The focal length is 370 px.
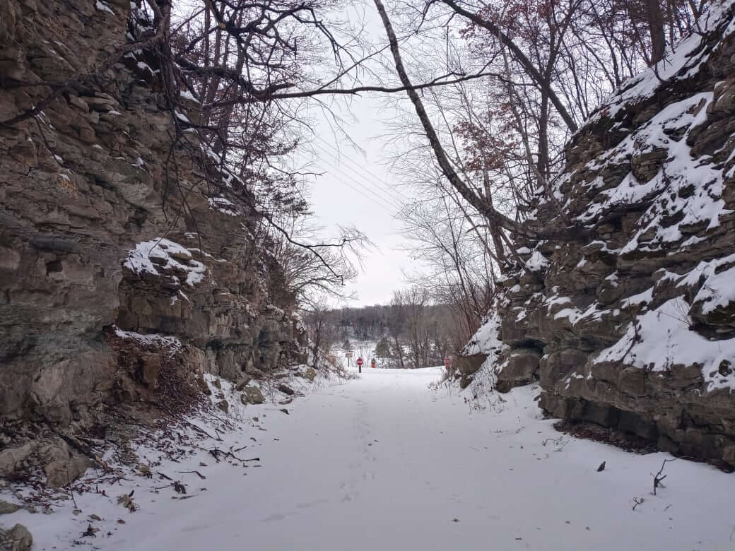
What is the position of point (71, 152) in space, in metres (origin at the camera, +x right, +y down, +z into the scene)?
(-2.48, -1.03, 3.12)

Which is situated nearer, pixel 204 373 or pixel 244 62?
pixel 244 62

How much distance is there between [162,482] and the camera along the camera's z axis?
3.62 m

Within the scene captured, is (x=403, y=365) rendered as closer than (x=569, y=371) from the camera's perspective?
No

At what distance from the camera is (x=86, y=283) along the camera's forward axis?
3.71 m

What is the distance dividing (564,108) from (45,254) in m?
10.1

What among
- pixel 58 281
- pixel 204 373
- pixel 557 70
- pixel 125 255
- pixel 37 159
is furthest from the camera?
pixel 557 70

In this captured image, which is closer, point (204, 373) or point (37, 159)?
point (37, 159)

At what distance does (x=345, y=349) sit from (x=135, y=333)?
151 feet

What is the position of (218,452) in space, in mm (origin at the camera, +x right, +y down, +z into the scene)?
(-1880, 2238, 4715)

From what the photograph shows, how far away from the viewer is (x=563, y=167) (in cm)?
788

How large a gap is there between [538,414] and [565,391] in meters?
1.18

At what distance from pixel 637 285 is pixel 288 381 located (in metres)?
8.79

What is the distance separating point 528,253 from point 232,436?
7.44 m

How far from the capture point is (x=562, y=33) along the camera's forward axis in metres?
8.30

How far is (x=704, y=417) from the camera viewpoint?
3.43m

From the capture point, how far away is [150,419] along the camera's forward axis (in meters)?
4.62

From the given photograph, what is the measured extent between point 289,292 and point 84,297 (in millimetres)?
10552

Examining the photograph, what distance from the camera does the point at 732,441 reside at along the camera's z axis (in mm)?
3186

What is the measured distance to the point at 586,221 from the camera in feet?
19.3

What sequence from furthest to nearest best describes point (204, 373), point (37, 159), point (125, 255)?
1. point (204, 373)
2. point (125, 255)
3. point (37, 159)

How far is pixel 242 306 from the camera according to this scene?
9.13 meters

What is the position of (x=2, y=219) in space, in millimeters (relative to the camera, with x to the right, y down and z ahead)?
(-2827, -435, 2889)
